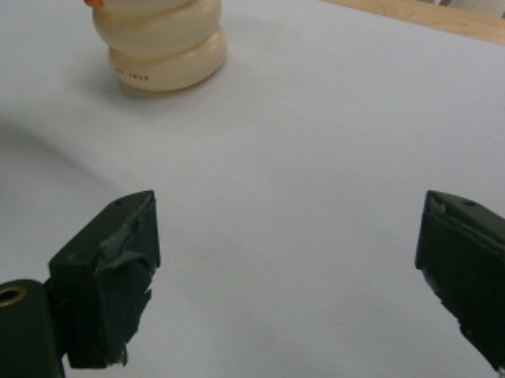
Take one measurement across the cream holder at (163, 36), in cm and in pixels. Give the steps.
Physical span ≈ 8.9 cm
Edges: (111, 46), (224, 46)
Span in the image = 224 - 111 = 113 px
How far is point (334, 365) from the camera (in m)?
0.159
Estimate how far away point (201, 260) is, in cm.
19.8
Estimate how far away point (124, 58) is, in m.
0.278
